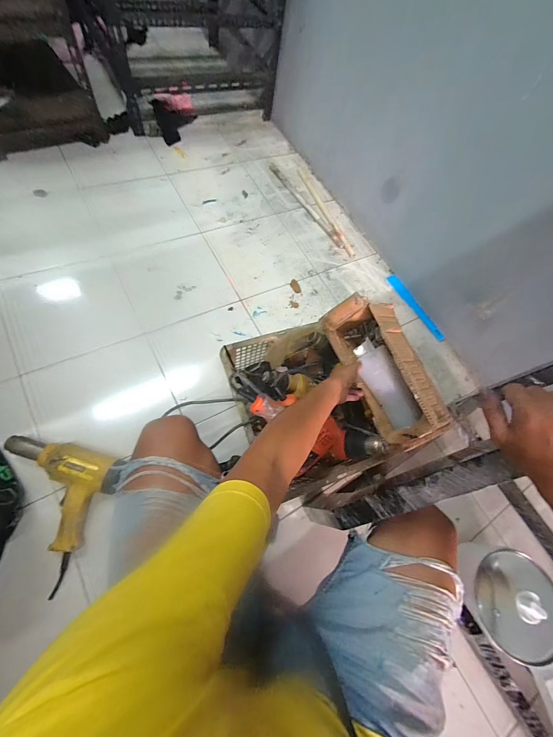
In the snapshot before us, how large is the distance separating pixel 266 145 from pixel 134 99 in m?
0.489

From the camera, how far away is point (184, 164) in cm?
107.3

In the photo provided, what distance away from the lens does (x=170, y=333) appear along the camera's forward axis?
800 millimetres

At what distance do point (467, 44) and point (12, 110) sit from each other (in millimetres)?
1258

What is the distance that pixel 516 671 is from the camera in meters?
0.601

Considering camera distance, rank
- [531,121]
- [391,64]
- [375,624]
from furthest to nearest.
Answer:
[391,64], [531,121], [375,624]

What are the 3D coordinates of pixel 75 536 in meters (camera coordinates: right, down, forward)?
(-0.400, 0.334, 0.578)

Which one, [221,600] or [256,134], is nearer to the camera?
[221,600]

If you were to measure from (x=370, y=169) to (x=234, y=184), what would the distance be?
0.486 m

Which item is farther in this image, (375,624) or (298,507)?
(298,507)

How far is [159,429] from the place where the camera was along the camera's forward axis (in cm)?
50.1

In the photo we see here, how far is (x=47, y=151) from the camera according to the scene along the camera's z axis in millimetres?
945

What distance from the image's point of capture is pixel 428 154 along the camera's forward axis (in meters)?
0.843

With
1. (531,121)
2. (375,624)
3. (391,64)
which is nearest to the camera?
(375,624)

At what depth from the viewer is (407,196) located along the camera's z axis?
934 millimetres

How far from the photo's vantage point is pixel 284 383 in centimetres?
68.1

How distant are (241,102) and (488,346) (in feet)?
4.561

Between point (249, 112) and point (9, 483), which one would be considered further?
point (249, 112)

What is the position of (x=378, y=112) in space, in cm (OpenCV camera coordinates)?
(32.3, -80.9, 91.7)

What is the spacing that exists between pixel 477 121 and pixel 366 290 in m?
0.488

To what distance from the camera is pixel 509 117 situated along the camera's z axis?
2.208ft

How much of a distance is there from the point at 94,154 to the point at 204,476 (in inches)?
46.05

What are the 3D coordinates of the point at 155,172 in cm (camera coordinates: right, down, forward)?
(-42.4, -68.8, 102.7)
